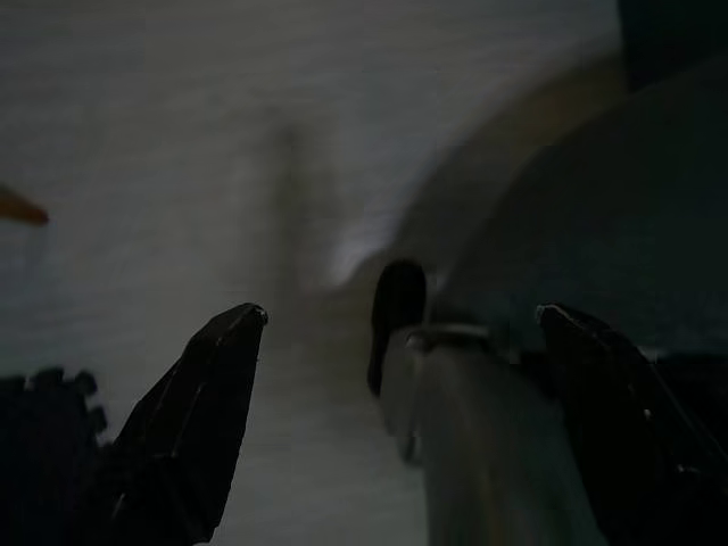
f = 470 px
<question>which of point column 143, row 402 and point column 336, row 166 does the camera see from farther away</question>
<answer>Point column 336, row 166.</answer>
<question>How much is the distance from point column 421, row 356 to point column 209, row 510?</question>
<answer>22.1 centimeters.</answer>
<question>Does point column 197, row 348 fall at a range of less than 20 centimeters from the camera? True or false?</question>
<answer>True.</answer>
<question>Out of point column 209, row 510 and point column 421, row 356, which is closer in?</question>
<answer>Point column 209, row 510.</answer>
<question>Please identify which of point column 242, row 421 and point column 358, row 226 is nearest the camera.</question>
<answer>Point column 242, row 421.</answer>
<question>Please compute the straight-line distance between point column 336, row 166 and point column 358, row 226.</question>
<answer>9.4 centimeters.</answer>
